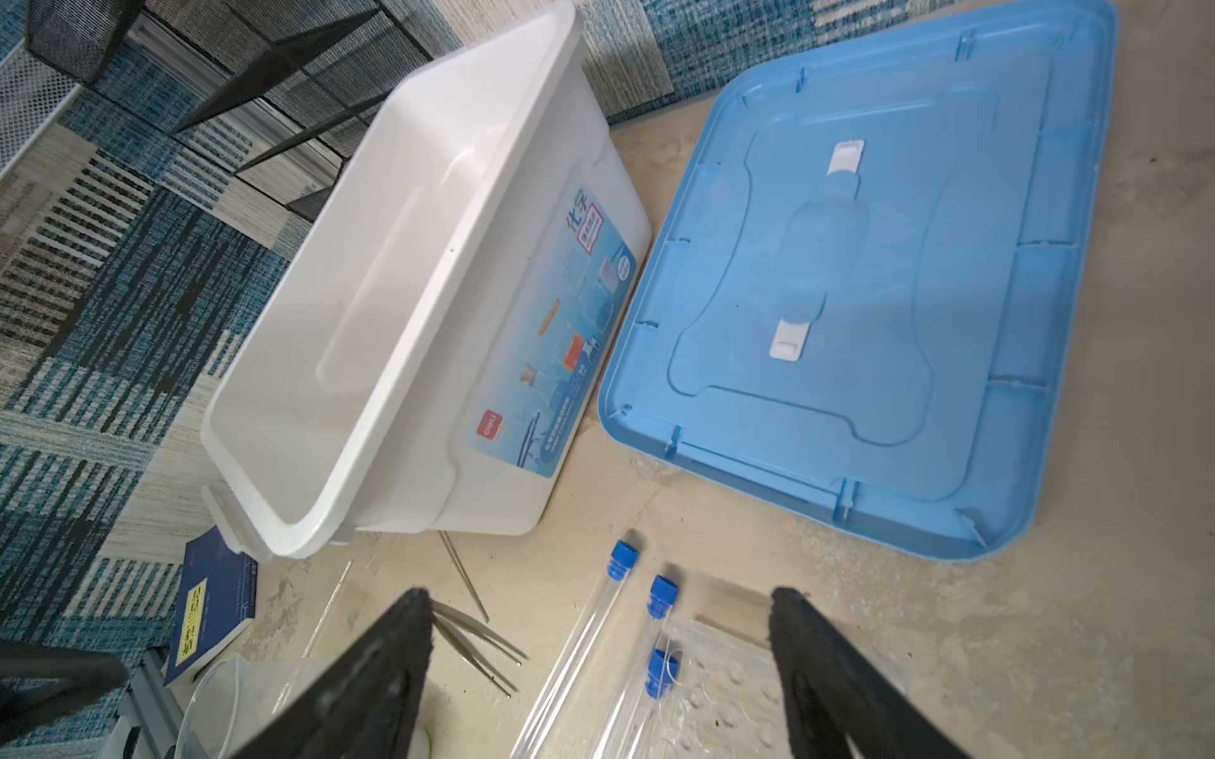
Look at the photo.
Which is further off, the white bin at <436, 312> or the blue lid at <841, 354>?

the blue lid

